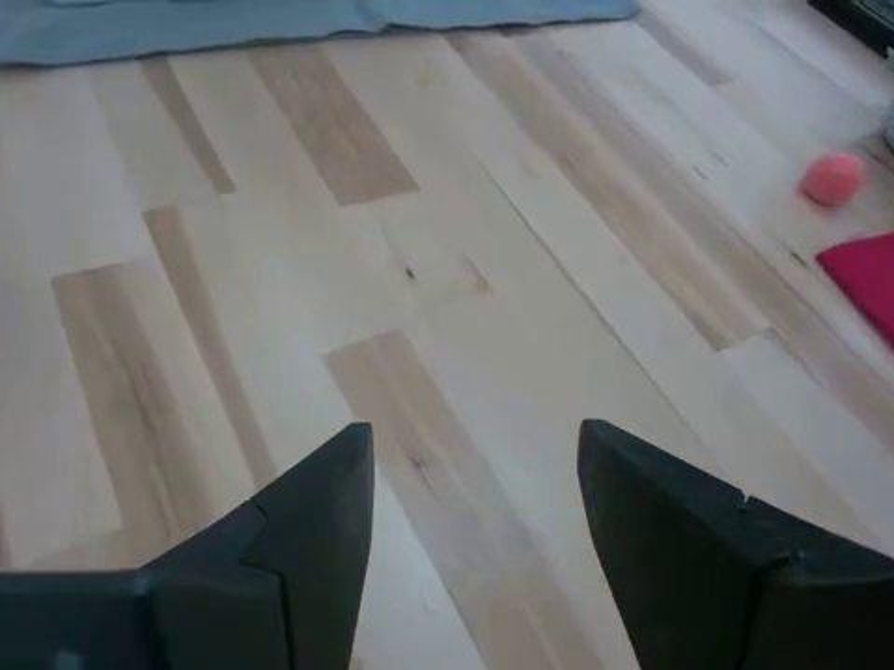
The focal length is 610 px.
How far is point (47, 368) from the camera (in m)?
0.22
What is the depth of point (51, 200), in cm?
26.5
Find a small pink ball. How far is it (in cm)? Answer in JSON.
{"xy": [831, 185], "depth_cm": 37.1}
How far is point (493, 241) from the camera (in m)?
0.30
